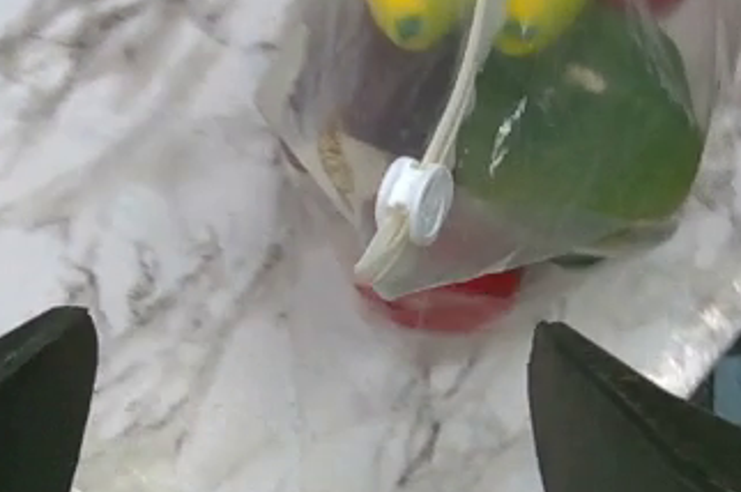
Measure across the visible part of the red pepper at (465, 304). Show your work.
Actual size ≈ 5.6 cm
Opposite edges: (383, 314), (516, 298)
Size in the image = √((516 − 383)² + (314 − 298)²) = 134 px
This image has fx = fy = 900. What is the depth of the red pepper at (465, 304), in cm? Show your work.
Distance = focal length × actual size / size in the image = 900 × 5.6 / 134 = 37.6 cm
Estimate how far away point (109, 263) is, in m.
0.39
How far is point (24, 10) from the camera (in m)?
0.42
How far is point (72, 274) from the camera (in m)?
0.39
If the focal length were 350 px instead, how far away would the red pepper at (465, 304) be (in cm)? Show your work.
Distance = focal length × actual size / size in the image = 350 × 5.6 / 134 = 14.6 cm
